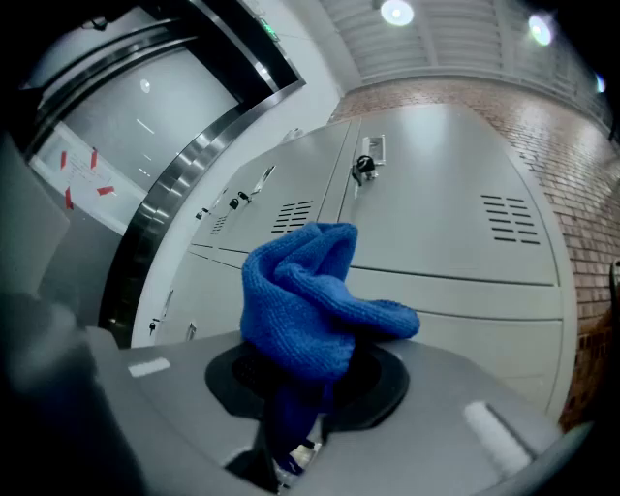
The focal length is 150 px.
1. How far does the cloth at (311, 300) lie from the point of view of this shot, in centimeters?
6.5 cm.
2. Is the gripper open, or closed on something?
It's closed on a piece of blue fabric.
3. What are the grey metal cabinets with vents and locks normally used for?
They're used for storing belongings securely.
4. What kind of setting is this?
Indoors, beside metal lockers
